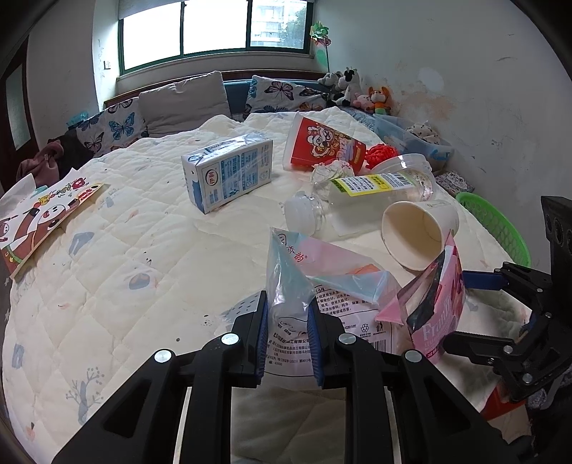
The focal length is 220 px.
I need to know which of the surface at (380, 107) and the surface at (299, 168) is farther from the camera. the surface at (380, 107)
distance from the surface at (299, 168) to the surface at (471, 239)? 12 inches
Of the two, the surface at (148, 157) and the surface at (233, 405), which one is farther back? the surface at (148, 157)
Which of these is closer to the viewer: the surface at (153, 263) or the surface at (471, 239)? the surface at (153, 263)
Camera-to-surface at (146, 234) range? 9 inches
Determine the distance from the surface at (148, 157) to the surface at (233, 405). 18 inches
